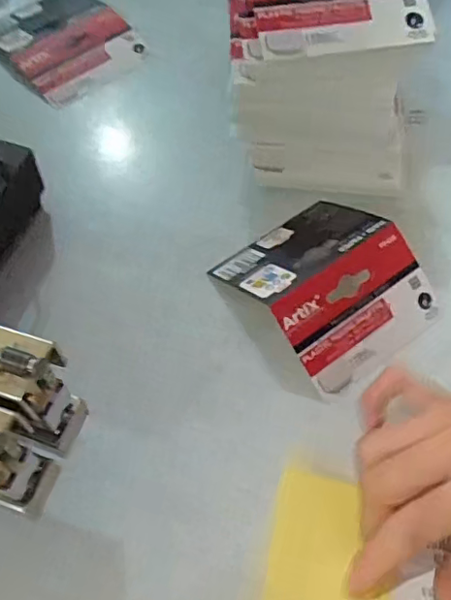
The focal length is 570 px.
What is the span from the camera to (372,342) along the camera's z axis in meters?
0.334

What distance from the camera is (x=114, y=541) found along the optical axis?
27.7 cm

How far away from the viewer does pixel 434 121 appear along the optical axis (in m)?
0.441

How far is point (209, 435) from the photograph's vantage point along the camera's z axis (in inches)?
12.08

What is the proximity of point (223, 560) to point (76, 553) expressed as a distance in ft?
0.243

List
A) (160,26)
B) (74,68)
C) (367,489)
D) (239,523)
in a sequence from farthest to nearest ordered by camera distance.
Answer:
(160,26) > (74,68) > (239,523) > (367,489)

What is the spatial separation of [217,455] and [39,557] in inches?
4.10

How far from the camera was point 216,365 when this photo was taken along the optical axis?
1.087 feet

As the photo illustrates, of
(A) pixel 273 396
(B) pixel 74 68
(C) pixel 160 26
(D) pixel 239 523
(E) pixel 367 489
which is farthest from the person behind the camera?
(C) pixel 160 26

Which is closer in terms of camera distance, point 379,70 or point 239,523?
point 239,523

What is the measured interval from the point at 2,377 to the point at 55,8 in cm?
41.1

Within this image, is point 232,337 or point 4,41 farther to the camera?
point 4,41

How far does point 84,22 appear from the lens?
0.484 meters

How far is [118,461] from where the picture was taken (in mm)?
299

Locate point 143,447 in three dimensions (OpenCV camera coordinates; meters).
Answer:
(-0.045, 0.081, 0.304)

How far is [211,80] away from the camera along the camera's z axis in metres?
0.499

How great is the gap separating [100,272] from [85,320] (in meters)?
0.035

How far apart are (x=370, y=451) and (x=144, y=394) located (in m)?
0.129

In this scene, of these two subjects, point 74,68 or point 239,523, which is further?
point 74,68

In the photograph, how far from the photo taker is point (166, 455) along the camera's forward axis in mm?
302

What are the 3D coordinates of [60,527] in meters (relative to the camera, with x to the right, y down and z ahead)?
(-0.084, 0.116, 0.280)

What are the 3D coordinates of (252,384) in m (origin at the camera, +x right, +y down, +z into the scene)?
(0.016, 0.049, 0.325)
